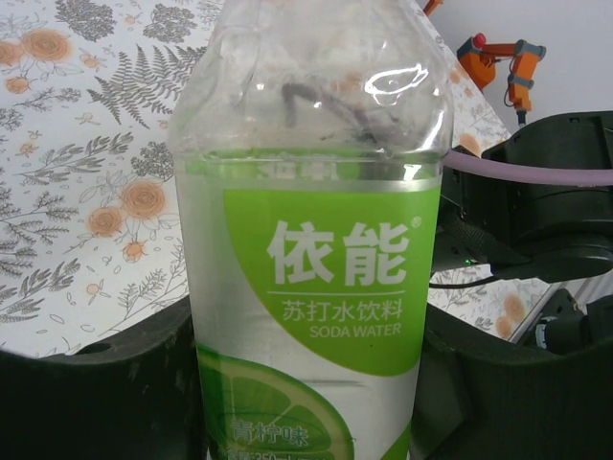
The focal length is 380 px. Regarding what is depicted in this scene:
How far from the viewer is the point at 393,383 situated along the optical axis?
79 mm

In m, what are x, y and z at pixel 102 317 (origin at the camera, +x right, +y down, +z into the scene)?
(-0.175, 0.076, 0.327)

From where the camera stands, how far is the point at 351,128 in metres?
0.065

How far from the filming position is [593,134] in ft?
0.630

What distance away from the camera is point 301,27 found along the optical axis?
0.073 metres

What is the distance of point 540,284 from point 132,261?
57.5 centimetres

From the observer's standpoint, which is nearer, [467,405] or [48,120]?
[467,405]

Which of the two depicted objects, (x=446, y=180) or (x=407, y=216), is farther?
(x=446, y=180)

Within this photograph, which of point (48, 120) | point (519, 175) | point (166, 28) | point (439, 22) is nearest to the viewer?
point (519, 175)

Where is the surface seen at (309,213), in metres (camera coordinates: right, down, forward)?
(0.001, -0.003, 0.065)

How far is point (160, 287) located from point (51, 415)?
33.1 centimetres

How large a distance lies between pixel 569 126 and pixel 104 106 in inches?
16.02

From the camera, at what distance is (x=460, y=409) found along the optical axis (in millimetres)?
67

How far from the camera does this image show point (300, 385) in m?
0.074

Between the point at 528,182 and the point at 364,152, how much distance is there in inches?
6.13

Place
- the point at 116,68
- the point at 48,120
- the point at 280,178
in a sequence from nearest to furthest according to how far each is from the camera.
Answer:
the point at 280,178 → the point at 48,120 → the point at 116,68

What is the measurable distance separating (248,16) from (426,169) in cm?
4.8

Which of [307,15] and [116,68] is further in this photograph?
[116,68]

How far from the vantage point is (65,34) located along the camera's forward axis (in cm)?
40.0

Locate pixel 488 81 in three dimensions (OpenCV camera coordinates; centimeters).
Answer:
(36.7, -29.5, 73.7)

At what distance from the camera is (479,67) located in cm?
73.6

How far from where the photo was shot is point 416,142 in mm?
67

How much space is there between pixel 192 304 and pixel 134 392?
0.95 inches
